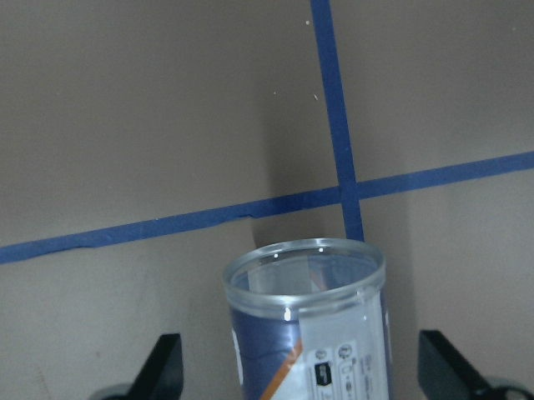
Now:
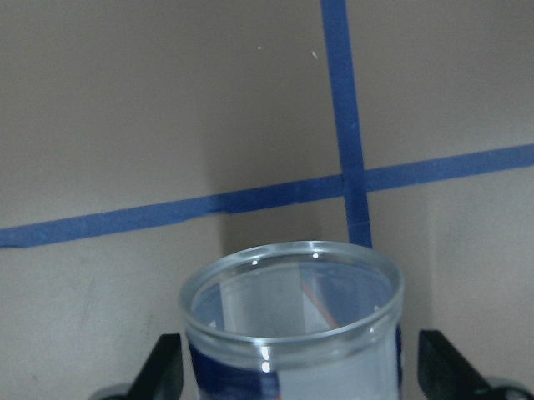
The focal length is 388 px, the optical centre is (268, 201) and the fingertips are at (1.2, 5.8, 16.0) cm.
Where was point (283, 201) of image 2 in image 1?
[294, 207]
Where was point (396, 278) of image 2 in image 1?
[380, 259]
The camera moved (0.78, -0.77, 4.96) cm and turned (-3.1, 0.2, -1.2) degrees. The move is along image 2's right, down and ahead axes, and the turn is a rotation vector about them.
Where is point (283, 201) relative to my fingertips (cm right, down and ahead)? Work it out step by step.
Match in image 1: (294, 207)
Lens distortion: small
Corrected for the turn = (294, 207) rotated by (3.1, -0.2, 1.2) degrees = (293, 187)
Parallax in y = 187 − 201 = -14 px
Pixels from centre = 187 − 201 = -14 px
Depth = (focal length × move down − pixels from centre × move ahead) / parallax = (388 × (-0.77) − (-14) × 4.96) / (-14) = (-298.76 − (-69.44)) / (-14) = -229.32 / (-14) = 16.4 cm
Right of the camera = (x − centre x) × depth / focal length = (283 − 268) × 16.4 / 388 = 0.6 cm
Down from the camera = (y − centre y) × depth / focal length = (201 − 201) × 16.4 / 388 = 0.0 cm
From the fingertips = (right, down, depth) − fingertips = (0.6, 0.0, 16.4) − (1.2, 5.8, 16.0) = (-0.6, -5.8, 0.4) cm
Between the fingers? no
